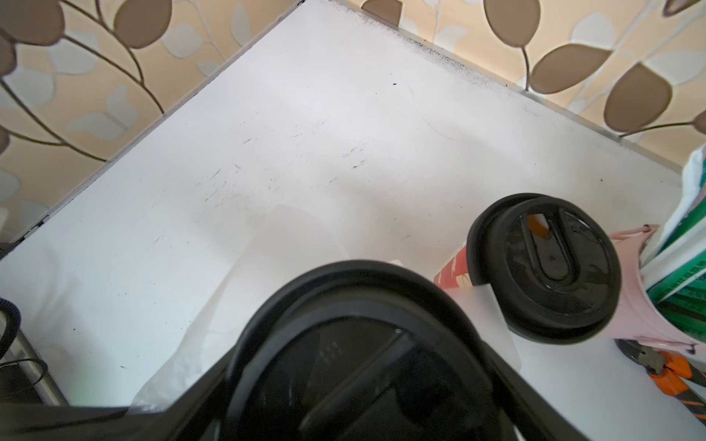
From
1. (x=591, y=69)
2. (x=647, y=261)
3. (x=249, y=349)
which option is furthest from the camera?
(x=591, y=69)

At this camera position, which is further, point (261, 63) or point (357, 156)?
point (261, 63)

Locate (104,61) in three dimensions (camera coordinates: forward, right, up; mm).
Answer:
(383, -394, 224)

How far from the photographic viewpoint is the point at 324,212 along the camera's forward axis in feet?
1.164

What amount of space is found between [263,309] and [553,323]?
152 mm

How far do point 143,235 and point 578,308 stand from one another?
478 millimetres

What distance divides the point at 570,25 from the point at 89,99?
2.390ft

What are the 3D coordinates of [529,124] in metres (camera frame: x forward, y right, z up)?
(0.401, 0.277, 0.139)

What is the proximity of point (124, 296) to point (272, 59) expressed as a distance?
425 mm

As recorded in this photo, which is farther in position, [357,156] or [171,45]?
[171,45]

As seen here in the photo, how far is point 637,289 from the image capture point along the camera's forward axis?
20.6 centimetres

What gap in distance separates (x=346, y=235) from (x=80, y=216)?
1.293 ft

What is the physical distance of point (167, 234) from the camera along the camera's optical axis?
1.147 ft

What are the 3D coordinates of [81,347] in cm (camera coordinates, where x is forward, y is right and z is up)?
(30.2, -33.9, -14.9)

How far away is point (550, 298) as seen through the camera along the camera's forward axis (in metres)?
0.140

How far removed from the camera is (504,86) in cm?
43.4

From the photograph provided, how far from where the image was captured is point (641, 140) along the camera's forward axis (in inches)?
15.00

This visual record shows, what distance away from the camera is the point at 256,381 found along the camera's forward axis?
6.7 centimetres

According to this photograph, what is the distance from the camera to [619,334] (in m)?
0.250

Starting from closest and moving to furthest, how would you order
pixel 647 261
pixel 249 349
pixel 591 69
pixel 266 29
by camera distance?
pixel 249 349 < pixel 647 261 < pixel 591 69 < pixel 266 29

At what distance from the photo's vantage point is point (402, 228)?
1.129ft

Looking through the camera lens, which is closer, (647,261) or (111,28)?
(647,261)

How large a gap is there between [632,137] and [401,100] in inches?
14.36
